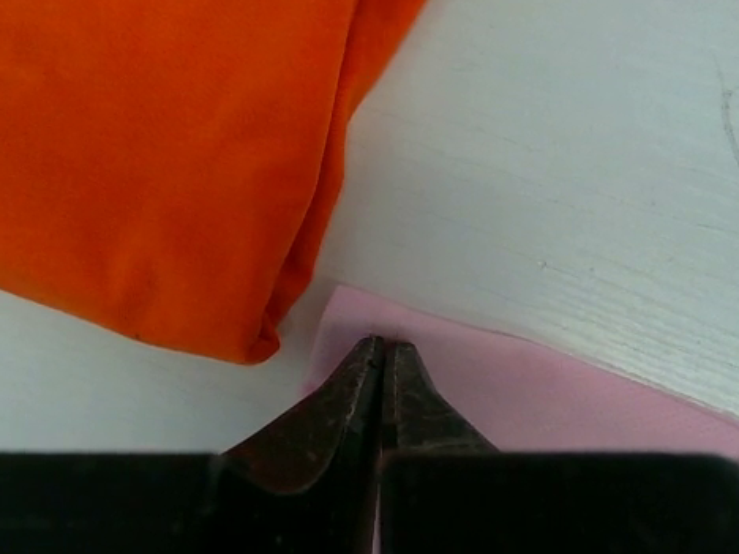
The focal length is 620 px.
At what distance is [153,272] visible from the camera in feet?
0.465

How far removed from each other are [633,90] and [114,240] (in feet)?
0.418

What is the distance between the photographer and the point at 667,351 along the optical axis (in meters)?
0.142

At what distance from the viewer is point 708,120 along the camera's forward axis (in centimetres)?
14.3

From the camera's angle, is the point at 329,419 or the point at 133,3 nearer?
the point at 329,419

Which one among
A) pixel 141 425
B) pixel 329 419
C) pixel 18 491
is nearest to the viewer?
pixel 18 491

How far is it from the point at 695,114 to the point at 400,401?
0.103m

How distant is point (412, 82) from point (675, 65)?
2.51 inches

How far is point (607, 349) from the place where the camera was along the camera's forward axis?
0.144m

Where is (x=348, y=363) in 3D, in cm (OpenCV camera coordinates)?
(-0.4, 1.7, 12.5)

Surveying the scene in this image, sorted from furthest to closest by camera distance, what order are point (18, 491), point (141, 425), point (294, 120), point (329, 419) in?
point (141, 425)
point (294, 120)
point (329, 419)
point (18, 491)

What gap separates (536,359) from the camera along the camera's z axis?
5.77 inches

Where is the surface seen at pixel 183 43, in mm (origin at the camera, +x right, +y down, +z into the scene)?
(-43, -54, 146)

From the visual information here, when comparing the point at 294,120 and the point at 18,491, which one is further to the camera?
the point at 294,120

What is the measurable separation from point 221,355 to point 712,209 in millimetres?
119

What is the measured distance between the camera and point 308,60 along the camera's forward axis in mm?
138

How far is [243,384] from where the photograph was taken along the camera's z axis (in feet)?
0.527

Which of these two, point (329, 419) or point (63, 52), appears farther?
point (63, 52)

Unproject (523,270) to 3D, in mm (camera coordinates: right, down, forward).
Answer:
(38, -2, 149)

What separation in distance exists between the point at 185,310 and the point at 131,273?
15 millimetres

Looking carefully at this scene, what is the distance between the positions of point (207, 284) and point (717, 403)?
0.393 ft

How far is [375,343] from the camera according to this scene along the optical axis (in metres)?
0.142

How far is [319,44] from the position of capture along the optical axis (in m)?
0.138
